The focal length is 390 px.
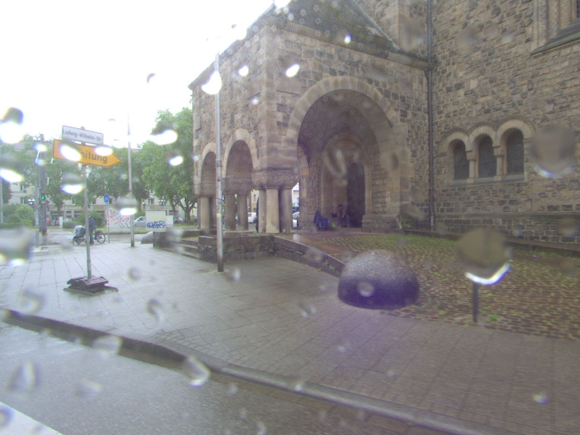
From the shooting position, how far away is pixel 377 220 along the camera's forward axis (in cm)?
1500

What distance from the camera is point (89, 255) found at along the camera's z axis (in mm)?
13941

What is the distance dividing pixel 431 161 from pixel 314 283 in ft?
31.0

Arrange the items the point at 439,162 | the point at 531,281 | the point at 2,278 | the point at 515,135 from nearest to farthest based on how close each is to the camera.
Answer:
the point at 531,281
the point at 2,278
the point at 515,135
the point at 439,162

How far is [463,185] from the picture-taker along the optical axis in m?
13.7

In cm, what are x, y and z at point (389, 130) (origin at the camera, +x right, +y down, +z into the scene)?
(364, -305, 1412)

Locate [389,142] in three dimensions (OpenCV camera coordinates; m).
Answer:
(3.71, -2.69, 14.36)

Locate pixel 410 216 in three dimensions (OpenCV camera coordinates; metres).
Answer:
(4.44, -0.05, 14.23)

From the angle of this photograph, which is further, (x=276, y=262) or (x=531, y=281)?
(x=276, y=262)

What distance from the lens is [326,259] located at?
27.5ft

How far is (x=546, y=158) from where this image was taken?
11285 millimetres

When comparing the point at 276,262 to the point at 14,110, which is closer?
the point at 14,110

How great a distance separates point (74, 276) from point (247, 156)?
6.91 metres

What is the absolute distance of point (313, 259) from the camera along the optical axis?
9131 millimetres

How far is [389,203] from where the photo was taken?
47.8 ft

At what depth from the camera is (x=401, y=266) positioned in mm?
5766

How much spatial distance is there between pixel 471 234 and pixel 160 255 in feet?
34.3

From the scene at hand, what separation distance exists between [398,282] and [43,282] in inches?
295

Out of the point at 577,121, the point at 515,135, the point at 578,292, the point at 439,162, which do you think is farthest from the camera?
the point at 439,162

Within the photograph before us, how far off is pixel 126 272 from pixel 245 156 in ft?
20.2

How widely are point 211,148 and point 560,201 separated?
11947 mm

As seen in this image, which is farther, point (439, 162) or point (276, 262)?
point (439, 162)

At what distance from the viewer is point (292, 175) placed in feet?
38.5
